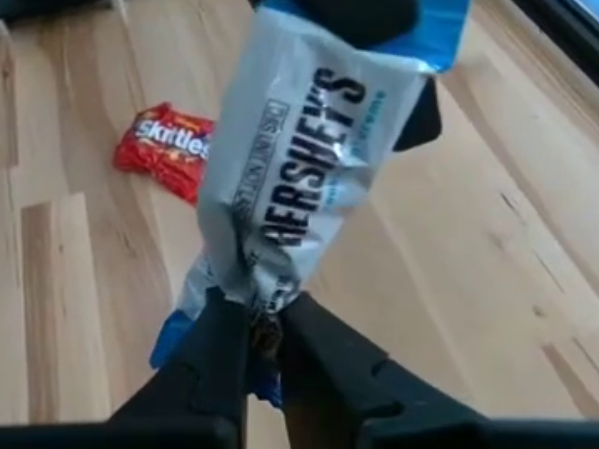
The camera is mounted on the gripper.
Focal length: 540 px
Q: Please identify which of the spot at pixel x=281, y=302 and the spot at pixel x=406, y=247 is nearest the camera.
A: spot at pixel x=281, y=302
Q: Is the spot at pixel x=514, y=129 nearer the camera than the spot at pixel x=262, y=131, or is it the reverse?
A: spot at pixel x=262, y=131
Q: Of the spot at pixel x=216, y=321 and the spot at pixel x=92, y=401, which is a longer way from the camera?
A: spot at pixel x=92, y=401
Q: The spot at pixel x=112, y=74 — depth? Give it in cm. Number only.
A: 41.6
Q: What distance separates the spot at pixel x=262, y=131 from the spot at pixel x=112, y=74? Give it in cm. Number only.
A: 37.3
Q: I'd like to know the distance between the spot at pixel x=406, y=247 and the spot at pixel x=92, y=401. Give it in cm. Number only.
A: 19.6
